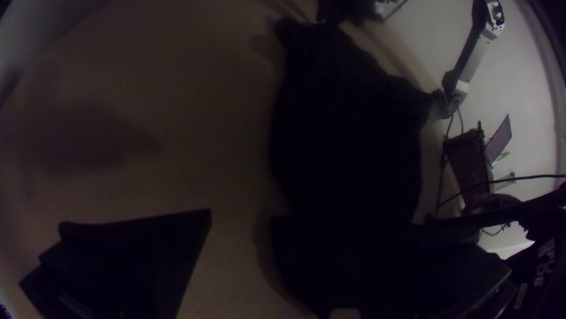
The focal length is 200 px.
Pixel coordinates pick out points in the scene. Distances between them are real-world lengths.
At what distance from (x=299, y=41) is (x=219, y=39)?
124 millimetres

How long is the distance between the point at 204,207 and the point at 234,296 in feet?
0.309

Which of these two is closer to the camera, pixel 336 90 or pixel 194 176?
pixel 194 176

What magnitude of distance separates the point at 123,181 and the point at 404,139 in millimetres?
422

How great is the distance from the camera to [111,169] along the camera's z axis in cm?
15.8

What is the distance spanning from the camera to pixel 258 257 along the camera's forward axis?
18.8cm

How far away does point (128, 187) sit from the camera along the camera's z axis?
0.530 feet

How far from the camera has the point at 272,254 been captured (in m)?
0.193

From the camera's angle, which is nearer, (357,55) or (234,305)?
(234,305)

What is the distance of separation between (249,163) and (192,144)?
0.205 feet

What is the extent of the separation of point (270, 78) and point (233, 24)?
118 mm

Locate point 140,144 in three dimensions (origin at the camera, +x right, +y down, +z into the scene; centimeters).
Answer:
(-13.0, -1.9, 17.5)

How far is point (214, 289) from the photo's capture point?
16.4cm

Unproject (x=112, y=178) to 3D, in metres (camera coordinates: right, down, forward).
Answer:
(-0.154, 0.014, 0.157)

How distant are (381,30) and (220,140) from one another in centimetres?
63.1

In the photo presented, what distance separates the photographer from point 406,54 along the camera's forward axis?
0.495 m

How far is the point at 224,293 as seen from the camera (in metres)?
0.166

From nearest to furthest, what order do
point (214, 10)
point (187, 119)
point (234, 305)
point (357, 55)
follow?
point (234, 305), point (187, 119), point (214, 10), point (357, 55)

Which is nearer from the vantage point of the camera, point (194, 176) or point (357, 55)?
point (194, 176)

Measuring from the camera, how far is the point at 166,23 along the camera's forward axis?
0.720 feet

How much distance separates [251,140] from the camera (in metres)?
0.218

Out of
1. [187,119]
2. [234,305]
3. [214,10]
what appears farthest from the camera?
[214,10]

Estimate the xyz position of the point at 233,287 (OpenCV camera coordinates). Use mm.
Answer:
(-35, 121, 171)
